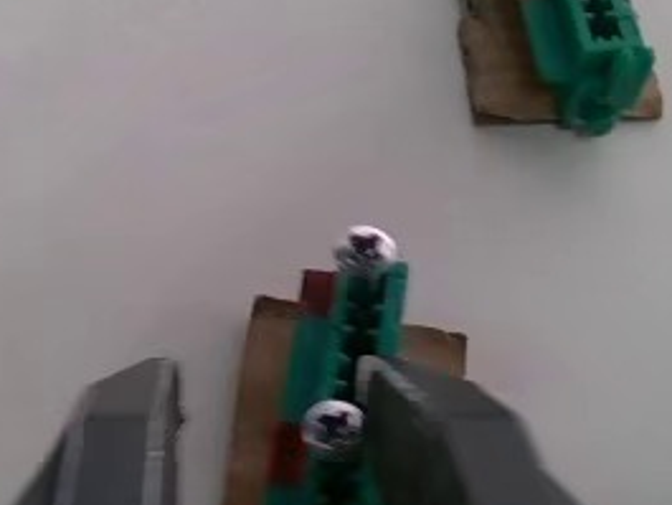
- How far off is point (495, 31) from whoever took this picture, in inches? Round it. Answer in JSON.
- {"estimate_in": 6}
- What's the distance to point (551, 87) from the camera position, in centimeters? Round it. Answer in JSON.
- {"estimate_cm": 15}
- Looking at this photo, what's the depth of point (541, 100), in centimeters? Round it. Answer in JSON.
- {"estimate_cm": 15}
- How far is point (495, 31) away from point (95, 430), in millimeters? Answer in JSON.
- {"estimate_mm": 101}
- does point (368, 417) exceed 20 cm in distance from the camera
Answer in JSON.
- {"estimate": false}
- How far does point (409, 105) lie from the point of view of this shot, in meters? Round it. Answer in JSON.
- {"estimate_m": 0.16}
